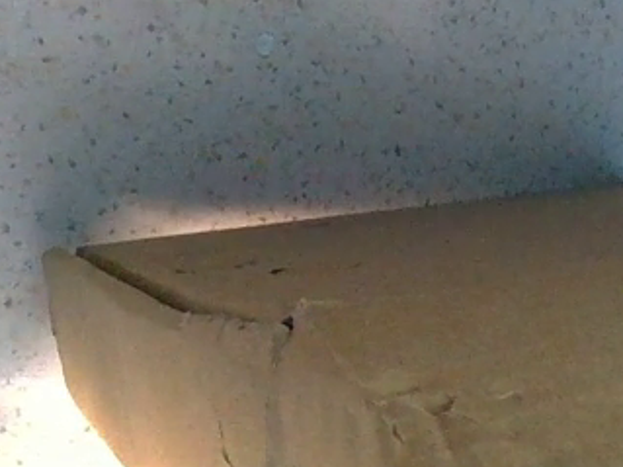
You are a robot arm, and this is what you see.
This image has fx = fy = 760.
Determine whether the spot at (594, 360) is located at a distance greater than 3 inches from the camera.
yep
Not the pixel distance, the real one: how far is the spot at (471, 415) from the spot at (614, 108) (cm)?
30.7 centimeters
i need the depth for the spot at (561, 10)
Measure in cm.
32.8 centimeters
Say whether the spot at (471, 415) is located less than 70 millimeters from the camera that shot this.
nope
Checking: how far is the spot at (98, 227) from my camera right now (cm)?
27.0 centimeters
